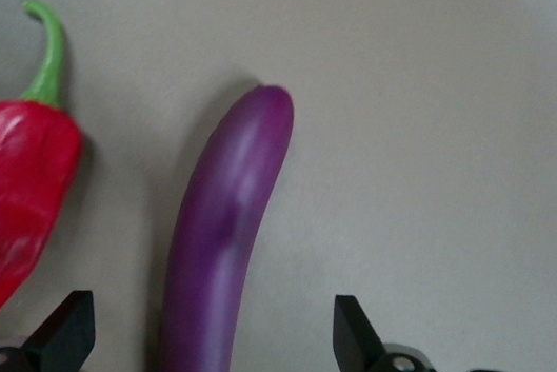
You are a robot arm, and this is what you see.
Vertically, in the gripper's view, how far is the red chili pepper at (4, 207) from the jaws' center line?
1.8 inches up in the tool frame.
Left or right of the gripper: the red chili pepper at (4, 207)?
Left, I think.
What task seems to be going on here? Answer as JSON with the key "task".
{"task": "picking up a vegetable with a gripper"}
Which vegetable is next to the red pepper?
An eggplant is next to the red pepper.
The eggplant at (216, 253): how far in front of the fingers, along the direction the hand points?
Roughly 0.7 inches.
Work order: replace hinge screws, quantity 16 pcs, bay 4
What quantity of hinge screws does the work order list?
16 pcs
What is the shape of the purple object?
long and slightly curved
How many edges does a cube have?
12 edges
